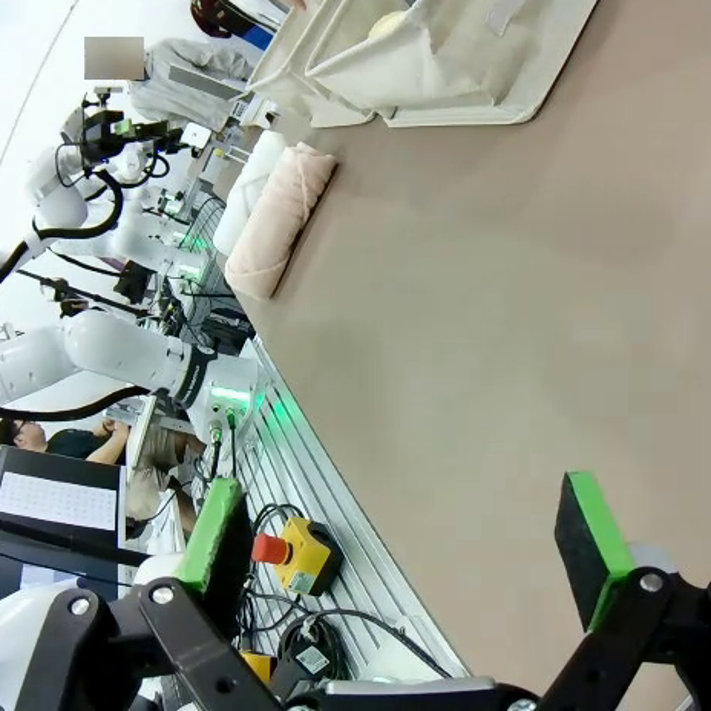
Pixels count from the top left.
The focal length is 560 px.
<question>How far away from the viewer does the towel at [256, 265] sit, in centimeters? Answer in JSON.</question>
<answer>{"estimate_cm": 71.1}</answer>
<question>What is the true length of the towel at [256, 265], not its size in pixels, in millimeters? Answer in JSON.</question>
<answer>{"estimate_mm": 216}</answer>
